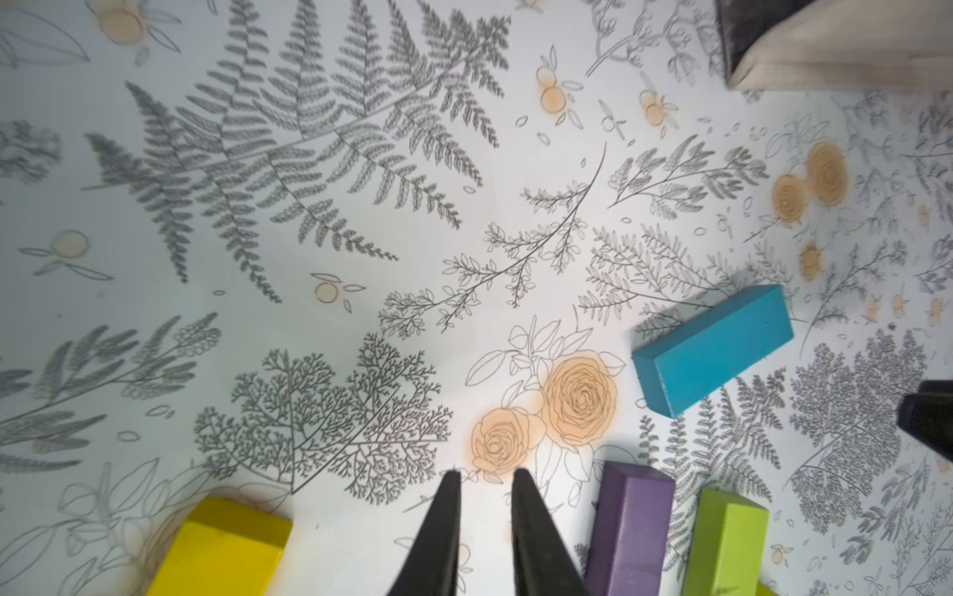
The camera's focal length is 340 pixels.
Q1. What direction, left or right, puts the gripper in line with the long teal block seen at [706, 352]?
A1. right

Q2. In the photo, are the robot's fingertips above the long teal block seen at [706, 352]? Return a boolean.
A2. false

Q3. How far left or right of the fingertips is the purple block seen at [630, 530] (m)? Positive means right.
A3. 0.065

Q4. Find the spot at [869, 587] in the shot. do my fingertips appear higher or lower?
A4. higher

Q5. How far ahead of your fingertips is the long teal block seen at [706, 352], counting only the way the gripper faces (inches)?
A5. 2.7

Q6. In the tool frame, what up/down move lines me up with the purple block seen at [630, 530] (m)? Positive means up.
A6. -0.063

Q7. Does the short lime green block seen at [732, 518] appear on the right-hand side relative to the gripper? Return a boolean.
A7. true

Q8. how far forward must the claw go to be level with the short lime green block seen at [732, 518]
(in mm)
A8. 36

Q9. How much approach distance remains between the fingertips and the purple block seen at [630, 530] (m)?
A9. 0.024

